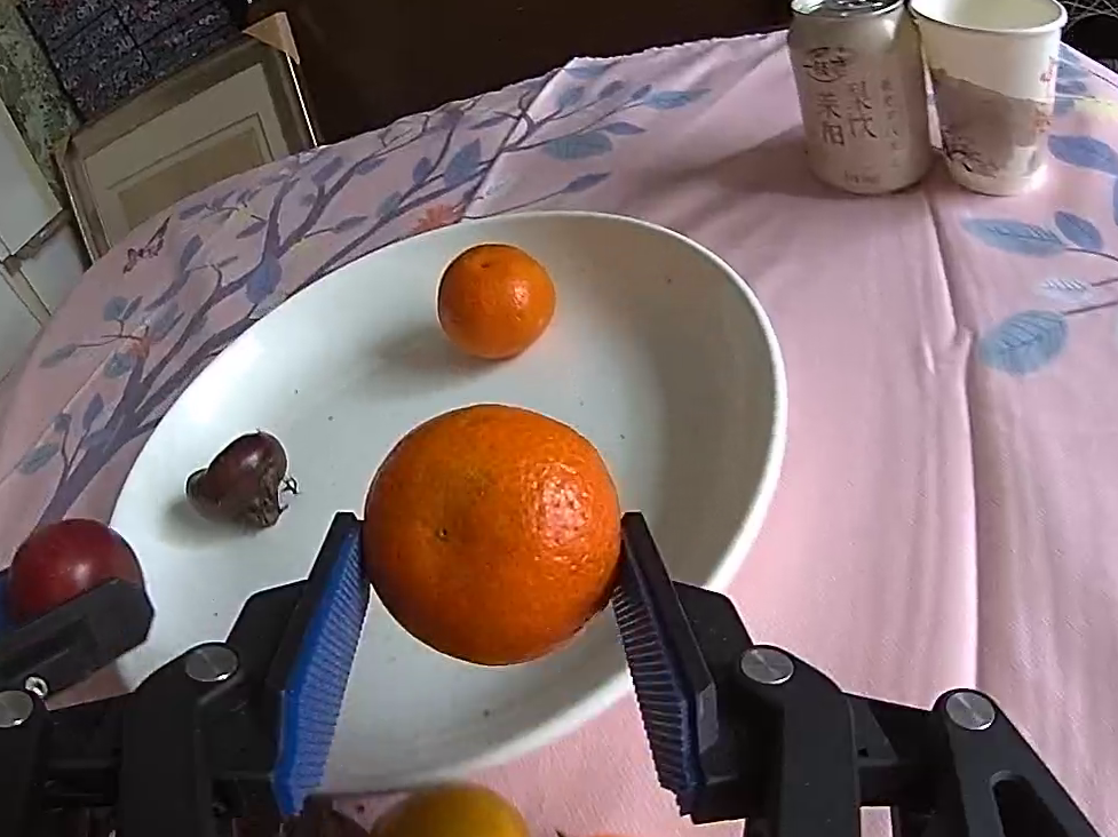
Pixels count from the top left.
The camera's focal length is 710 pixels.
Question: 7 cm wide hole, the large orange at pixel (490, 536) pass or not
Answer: Yes

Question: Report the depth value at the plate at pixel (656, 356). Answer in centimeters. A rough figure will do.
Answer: ~25 cm

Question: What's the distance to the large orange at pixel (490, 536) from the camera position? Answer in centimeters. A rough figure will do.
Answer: ~11 cm

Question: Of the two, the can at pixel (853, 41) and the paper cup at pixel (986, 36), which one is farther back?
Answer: The can

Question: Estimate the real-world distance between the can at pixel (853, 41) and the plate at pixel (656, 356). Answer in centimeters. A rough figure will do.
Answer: ~16 cm

